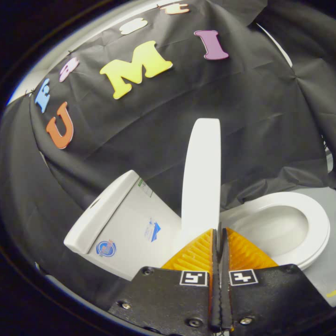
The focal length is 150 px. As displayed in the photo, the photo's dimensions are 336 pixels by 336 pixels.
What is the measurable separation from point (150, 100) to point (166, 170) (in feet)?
1.772

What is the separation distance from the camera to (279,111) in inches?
27.39

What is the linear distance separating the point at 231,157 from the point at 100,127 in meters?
0.944

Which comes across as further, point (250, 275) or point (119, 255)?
point (119, 255)

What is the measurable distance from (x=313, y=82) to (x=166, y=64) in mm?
838

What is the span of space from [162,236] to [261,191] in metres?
0.917

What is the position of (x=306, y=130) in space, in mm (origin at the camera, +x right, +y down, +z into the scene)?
(865, -302, 631)

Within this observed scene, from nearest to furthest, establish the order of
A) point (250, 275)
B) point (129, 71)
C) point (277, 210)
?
point (250, 275), point (277, 210), point (129, 71)

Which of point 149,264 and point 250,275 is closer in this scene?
point 250,275

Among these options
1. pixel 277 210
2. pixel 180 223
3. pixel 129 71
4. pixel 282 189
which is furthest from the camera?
pixel 282 189

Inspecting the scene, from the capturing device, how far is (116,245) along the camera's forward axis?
11.66 inches

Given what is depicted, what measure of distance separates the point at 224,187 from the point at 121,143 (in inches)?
32.93

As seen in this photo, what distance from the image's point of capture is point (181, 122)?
34.70 inches

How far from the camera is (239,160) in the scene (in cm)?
95.8

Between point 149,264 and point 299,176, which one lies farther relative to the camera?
point 299,176

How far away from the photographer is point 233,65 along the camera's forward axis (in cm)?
65.3

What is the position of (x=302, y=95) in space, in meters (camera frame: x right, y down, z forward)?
(0.771, -0.551, 0.543)

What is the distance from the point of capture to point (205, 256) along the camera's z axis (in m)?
0.090

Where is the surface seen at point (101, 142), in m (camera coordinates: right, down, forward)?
(-0.484, -0.195, 0.967)

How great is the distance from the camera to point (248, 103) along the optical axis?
30.09 inches

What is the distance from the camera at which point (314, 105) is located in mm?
459

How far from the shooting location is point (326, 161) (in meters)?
0.617

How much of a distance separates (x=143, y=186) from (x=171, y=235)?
0.716ft
